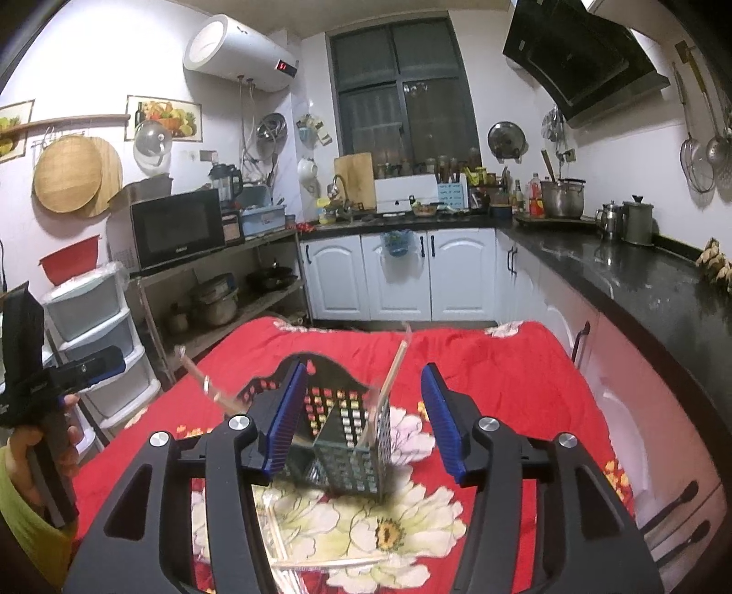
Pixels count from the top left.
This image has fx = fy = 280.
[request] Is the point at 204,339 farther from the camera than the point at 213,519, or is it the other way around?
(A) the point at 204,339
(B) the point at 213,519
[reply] A
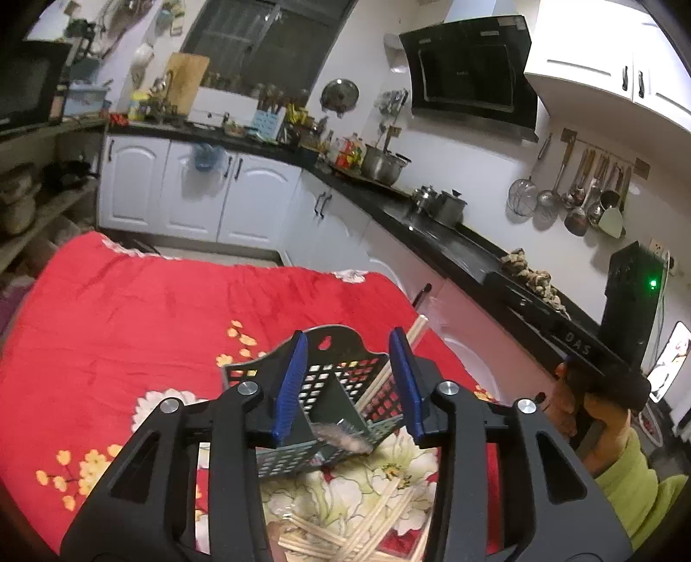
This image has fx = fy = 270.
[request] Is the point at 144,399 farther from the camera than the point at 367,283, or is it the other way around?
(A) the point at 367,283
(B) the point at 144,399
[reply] A
